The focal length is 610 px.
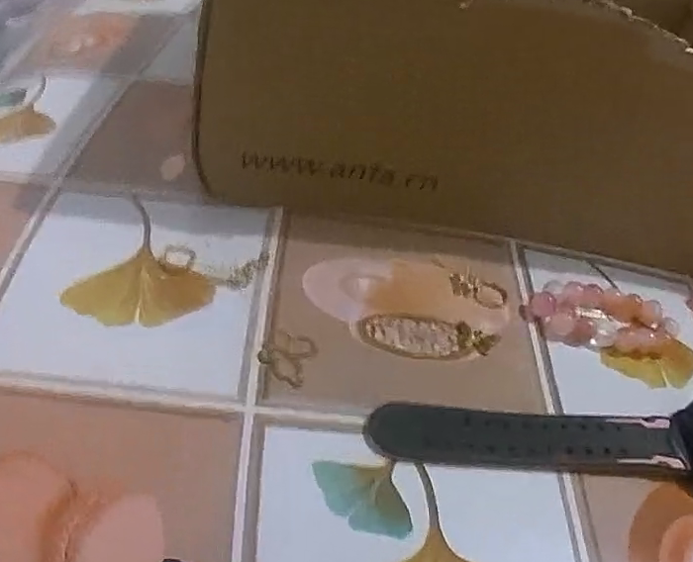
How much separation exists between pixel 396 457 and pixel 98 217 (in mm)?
145

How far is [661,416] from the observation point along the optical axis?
195 mm

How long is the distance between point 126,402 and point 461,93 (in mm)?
146

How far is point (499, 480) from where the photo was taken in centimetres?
16.6

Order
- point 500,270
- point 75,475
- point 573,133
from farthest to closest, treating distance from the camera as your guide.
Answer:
point 500,270 → point 573,133 → point 75,475

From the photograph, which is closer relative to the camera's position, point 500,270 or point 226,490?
point 226,490

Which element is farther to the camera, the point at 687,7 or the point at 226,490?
the point at 687,7

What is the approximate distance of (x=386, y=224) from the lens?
0.243 m

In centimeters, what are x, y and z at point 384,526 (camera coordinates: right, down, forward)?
(0.9, 6.4, 15.0)

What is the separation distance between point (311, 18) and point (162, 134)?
0.111 m

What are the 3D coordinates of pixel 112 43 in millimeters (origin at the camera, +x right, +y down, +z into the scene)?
(-145, -149, 334)

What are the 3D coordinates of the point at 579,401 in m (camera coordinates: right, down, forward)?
(0.079, 0.040, 0.194)

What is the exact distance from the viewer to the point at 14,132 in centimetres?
25.5

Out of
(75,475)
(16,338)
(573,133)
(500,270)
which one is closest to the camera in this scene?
(75,475)

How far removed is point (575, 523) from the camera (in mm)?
158

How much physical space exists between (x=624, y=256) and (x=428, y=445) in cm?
14.7

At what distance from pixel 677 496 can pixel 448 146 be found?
148 mm

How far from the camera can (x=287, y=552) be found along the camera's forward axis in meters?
0.142

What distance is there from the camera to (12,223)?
0.695 feet

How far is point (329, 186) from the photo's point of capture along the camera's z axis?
0.767 ft

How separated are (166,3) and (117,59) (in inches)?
4.09

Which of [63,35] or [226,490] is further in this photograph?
[63,35]

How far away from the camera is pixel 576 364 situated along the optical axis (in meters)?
0.206
